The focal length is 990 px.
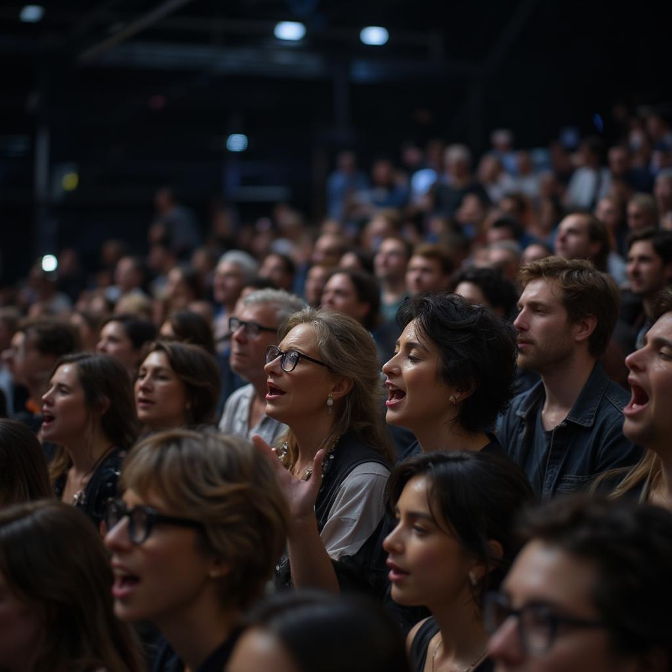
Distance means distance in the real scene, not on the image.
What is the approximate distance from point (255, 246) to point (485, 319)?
7.81 meters

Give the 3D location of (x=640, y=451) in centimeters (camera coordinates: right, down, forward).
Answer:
(100, 38, 322)

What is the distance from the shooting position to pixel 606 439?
10.7 feet

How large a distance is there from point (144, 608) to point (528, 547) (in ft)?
2.74

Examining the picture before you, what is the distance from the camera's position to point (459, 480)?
89.5 inches

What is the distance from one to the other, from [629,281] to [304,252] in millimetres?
4549

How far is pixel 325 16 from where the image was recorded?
41.4 ft

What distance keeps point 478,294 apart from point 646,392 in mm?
2001

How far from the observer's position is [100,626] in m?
2.23

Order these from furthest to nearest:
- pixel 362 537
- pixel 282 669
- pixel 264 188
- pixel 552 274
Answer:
pixel 264 188 → pixel 552 274 → pixel 362 537 → pixel 282 669

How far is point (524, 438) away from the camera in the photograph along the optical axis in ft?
11.7

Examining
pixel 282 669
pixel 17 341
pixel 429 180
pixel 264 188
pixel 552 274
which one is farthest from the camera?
pixel 264 188

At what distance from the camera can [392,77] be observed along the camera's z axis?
1320 centimetres

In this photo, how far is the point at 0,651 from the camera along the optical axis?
7.02 ft

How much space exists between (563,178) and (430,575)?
341 inches

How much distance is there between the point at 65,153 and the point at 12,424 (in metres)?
9.77

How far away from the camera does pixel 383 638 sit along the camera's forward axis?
1560mm

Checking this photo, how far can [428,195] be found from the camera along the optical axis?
32.9ft

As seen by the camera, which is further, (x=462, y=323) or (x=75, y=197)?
(x=75, y=197)

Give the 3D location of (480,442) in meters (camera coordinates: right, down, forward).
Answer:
(0.46, 0.34, 3.17)

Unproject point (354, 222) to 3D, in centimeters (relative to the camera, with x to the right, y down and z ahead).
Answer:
(20, -121, 1055)

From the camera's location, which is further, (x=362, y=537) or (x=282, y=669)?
(x=362, y=537)
